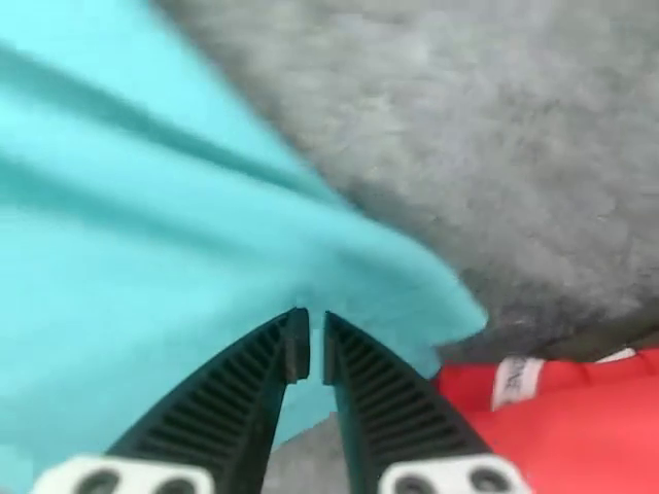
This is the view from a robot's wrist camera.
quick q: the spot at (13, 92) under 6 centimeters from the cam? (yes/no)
No
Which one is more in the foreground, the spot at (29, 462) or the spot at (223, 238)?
The spot at (223, 238) is closest.
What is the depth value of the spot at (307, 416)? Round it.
Looks like 14 centimeters.
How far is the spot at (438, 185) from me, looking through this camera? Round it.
Roughly 13 centimeters from the viewpoint.
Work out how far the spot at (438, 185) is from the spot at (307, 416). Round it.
I get 8 centimeters.
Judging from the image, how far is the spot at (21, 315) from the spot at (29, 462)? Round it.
Estimated: 5 centimeters.
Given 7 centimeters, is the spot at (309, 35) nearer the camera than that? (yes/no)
No
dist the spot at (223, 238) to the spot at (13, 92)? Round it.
It comes to 6 centimeters.
